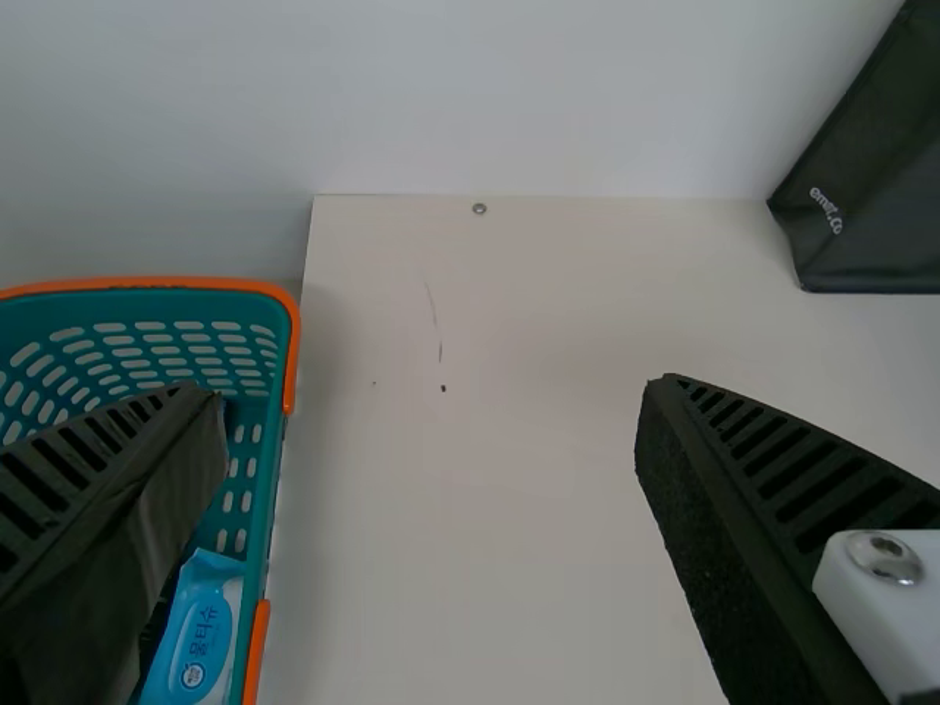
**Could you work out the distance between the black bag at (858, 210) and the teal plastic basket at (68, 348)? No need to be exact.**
72 cm.

